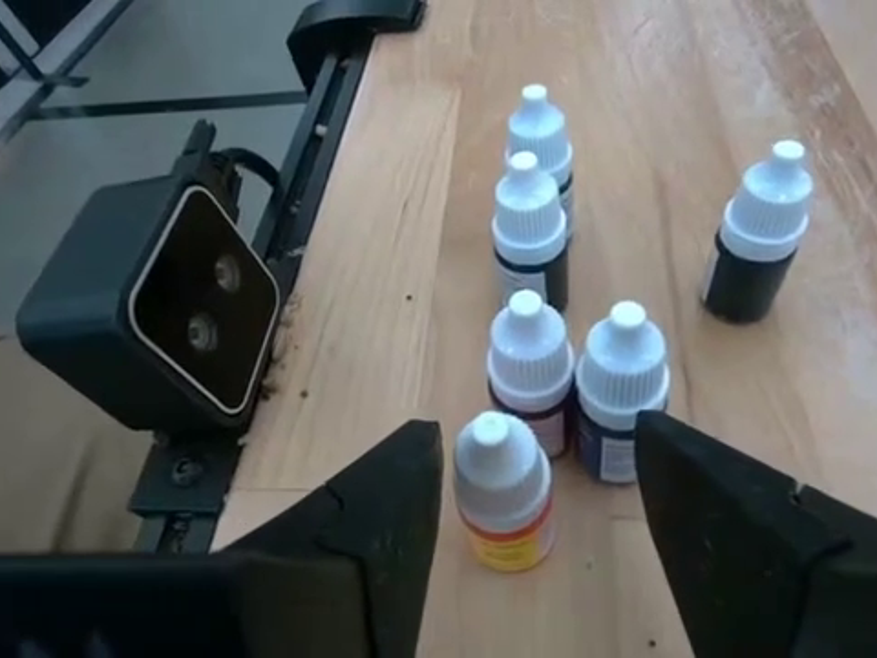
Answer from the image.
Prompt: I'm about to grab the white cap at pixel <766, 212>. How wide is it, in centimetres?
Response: 1.7 cm

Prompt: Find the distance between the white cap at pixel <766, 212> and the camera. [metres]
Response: 0.128 m

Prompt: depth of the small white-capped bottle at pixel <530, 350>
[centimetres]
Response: 10.9 cm

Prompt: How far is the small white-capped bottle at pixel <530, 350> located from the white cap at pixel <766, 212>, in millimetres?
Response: 63 mm

